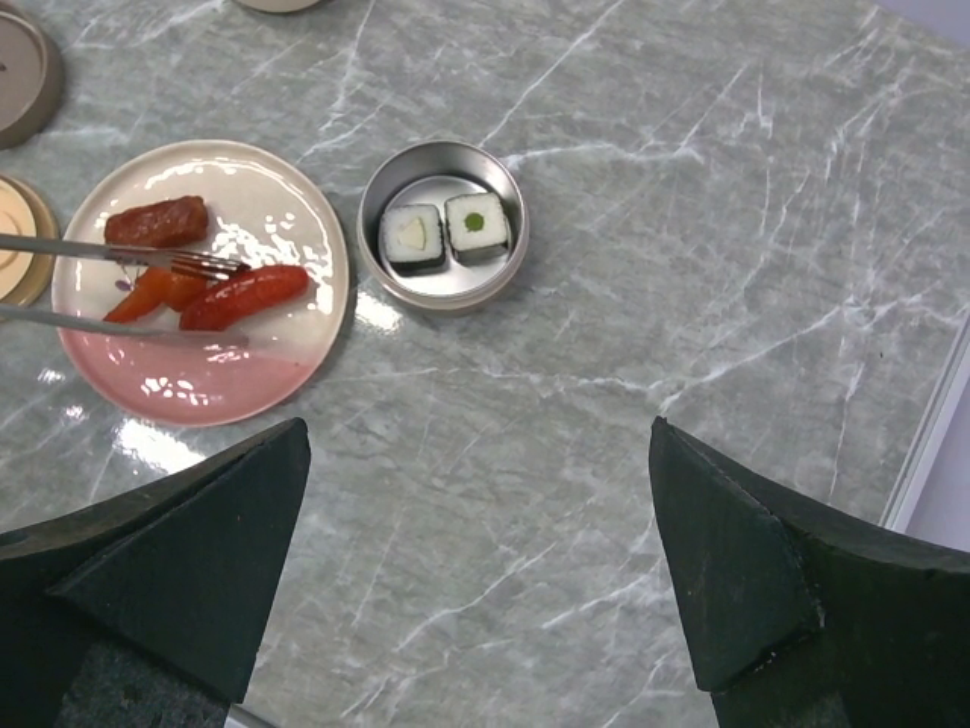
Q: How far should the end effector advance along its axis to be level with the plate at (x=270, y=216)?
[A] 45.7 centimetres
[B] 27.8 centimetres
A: B
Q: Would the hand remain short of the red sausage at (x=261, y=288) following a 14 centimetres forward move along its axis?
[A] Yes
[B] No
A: A
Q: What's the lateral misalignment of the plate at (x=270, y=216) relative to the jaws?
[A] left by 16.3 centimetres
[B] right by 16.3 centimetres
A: A
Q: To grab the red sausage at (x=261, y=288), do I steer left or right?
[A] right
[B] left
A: B
